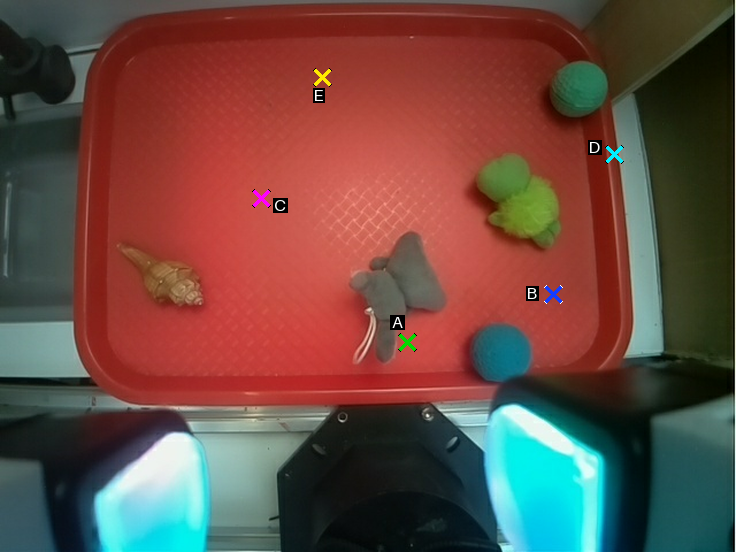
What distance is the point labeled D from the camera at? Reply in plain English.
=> The distance from the camera to the point labeled D is 276 millimeters.
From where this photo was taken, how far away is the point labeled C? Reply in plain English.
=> The camera's distance to the point labeled C comes out to 286 millimeters.
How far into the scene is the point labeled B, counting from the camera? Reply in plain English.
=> The z-distance from the camera to the point labeled B is 283 millimeters.
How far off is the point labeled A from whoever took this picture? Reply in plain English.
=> From the lens, the point labeled A is about 278 millimeters away.
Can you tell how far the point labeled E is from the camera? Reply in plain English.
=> From the lens, the point labeled E is about 293 millimeters away.
